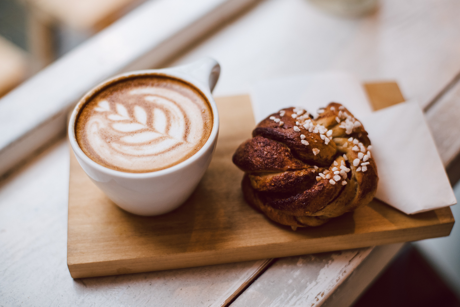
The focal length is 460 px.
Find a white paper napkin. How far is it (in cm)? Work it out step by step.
Position in the image: (384, 131)
Endpoints: (274, 78), (455, 199)
Span in pixels = sqrt((455 - 274)^2 + (199 - 78)^2) = 218 px
True span ≈ 15.3 cm
Depth = focal length * true span / span in pixels = 460 * 15.3 / 218 = 32.3 cm
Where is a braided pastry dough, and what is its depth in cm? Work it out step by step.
Position in the image: (307, 166)
Endpoints: (241, 169), (373, 160)
Span in pixels = sqrt((373 - 241)^2 + (169 - 160)^2) = 132 px
True span ≈ 8.1 cm
Depth = focal length * true span / span in pixels = 460 * 8.1 / 132 = 28.2 cm
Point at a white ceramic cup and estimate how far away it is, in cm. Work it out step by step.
Position in the image: (165, 179)
Endpoints: (121, 207), (213, 59)
Span in pixels = sqrt((213 - 121)^2 + (207 - 59)^2) = 174 px
True span ≈ 10.3 cm
Depth = focal length * true span / span in pixels = 460 * 10.3 / 174 = 27.2 cm
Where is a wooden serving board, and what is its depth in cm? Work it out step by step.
Position in the image: (219, 221)
Endpoints: (70, 226), (451, 212)
Span in pixels = sqrt((451 - 70)^2 + (226 - 212)^2) = 381 px
True span ≈ 24.5 cm
Depth = focal length * true span / span in pixels = 460 * 24.5 / 381 = 29.6 cm
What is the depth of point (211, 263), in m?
0.296
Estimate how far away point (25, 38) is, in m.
0.445
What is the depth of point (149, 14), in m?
0.442
